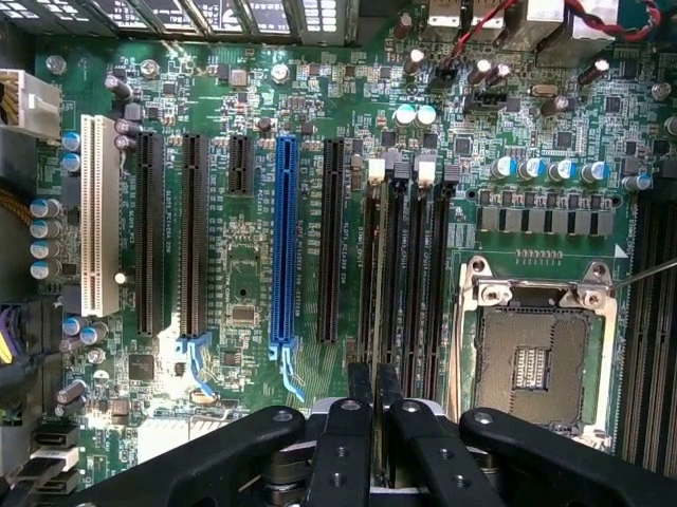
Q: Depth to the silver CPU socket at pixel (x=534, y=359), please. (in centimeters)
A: 19.2
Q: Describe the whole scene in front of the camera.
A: A green computer motherboard fills the view, with long expansion and memory slots, capacitors and an open CPU socket on the right. One expansion slot is bright blue and another is cream-coloured. A black gripper reaches in from the bottom, holding a thin upright object near the memory slots.
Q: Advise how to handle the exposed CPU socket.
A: Avoid touching the contacts inside the socket, since they are delicate and easily damaged.
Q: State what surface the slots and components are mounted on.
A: They are mounted on a green circuit board.
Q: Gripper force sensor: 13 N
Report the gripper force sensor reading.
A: The gripper force sensor reads 13 N.
